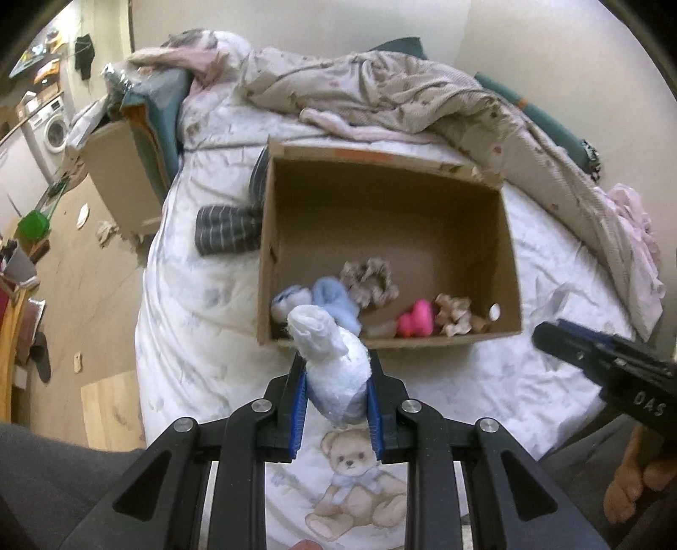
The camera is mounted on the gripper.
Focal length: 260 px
Depth reading at the white teddy-print duvet at pixel <356, 474>?
A. 220 mm
B. 478 mm
-> A.
How much distance separates the camera from the white rolled sock at pixel <334, 360>?
A. 54 mm
B. 99 mm
C. 325 mm
D. 179 mm
-> B.
In this picture, how far from the camera is the cream scrunchie at pixel <455, 315>?
A. 112 mm
B. 301 mm
C. 184 mm
D. 68 mm
-> B.
how about the beige scrunchie at pixel <370, 279>, is it farther than 150 mm from the camera
A. Yes
B. No
-> A.
distance from camera to the crumpled beige blanket at pixel <402, 93>?
A. 1192 mm
B. 295 mm
C. 147 mm
D. 593 mm
-> D.
